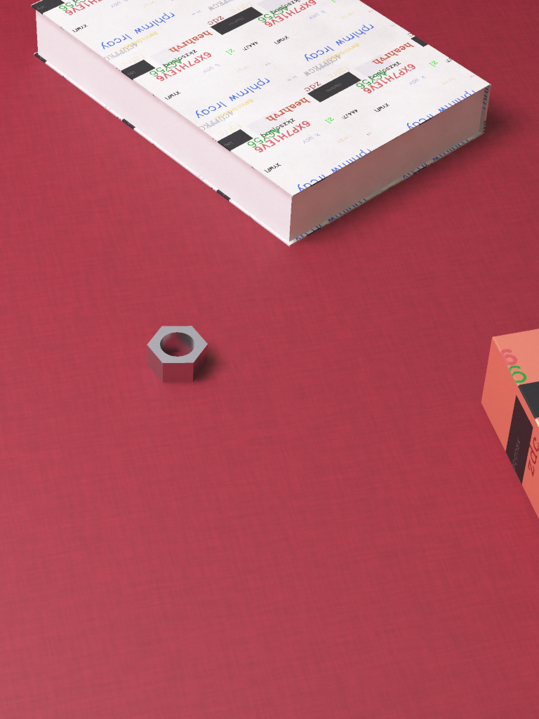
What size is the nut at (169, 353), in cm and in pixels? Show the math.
Real size ≈ 2.9 cm
Edge pixels: (147, 354), (207, 353)
Size in pixels = √((207 − 147)² + (354 − 353)²) = 60 px
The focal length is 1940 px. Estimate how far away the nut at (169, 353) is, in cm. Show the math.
Distance = focal length × real size / size in pixels = 1940 × 2.9 / 60 = 93.8 cm
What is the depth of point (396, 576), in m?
0.866
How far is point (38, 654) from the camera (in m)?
0.828
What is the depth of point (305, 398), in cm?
94.2
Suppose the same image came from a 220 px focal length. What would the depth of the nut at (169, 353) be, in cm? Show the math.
Distance = focal length × real size / size in pixels = 220 × 2.9 / 60 = 10.6 cm
